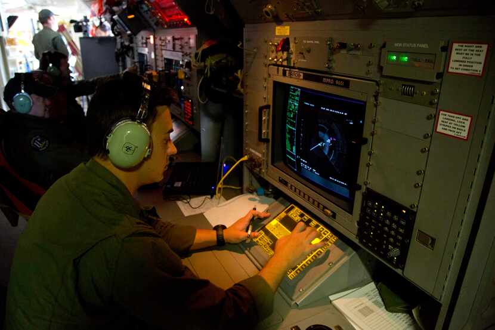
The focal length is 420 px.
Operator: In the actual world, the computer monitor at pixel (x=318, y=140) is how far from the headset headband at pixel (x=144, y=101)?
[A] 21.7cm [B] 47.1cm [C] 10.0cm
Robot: [B]
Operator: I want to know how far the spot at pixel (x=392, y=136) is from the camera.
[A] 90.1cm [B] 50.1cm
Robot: [A]
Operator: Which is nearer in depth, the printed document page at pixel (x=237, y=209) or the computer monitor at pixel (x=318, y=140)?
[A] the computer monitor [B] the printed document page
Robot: [A]
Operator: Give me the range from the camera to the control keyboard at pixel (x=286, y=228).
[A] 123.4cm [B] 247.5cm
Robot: [A]
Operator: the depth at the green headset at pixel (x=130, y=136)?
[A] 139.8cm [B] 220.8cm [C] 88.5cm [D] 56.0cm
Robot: [C]
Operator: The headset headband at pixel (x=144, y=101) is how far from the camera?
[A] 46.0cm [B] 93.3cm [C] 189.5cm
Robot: [B]
